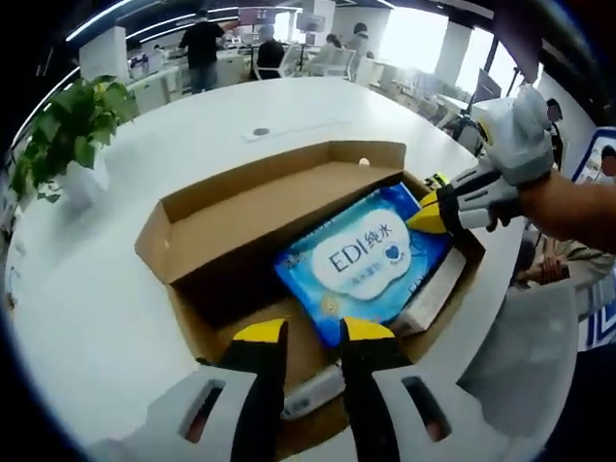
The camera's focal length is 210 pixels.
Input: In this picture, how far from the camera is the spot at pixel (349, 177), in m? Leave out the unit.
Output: 0.255
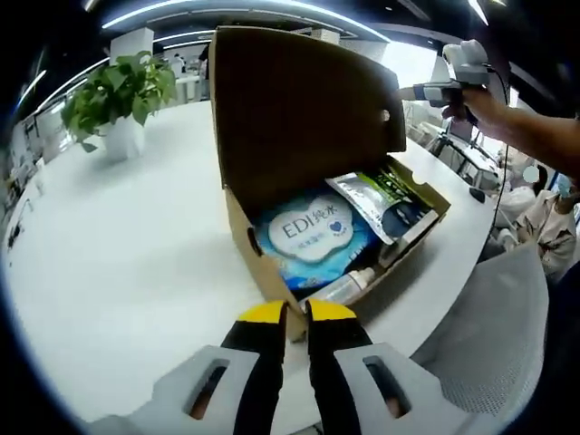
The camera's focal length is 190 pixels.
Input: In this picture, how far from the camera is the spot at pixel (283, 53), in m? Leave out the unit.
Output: 0.147
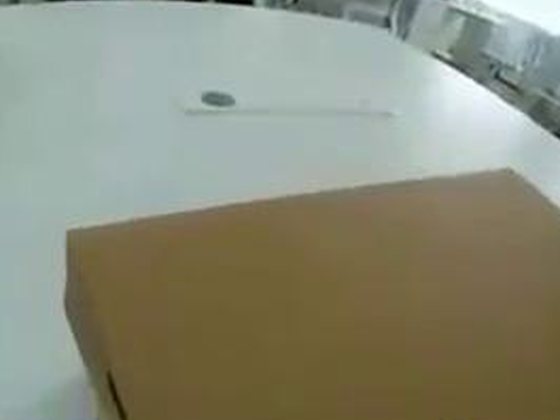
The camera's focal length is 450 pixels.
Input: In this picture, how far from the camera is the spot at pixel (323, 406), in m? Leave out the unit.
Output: 0.112
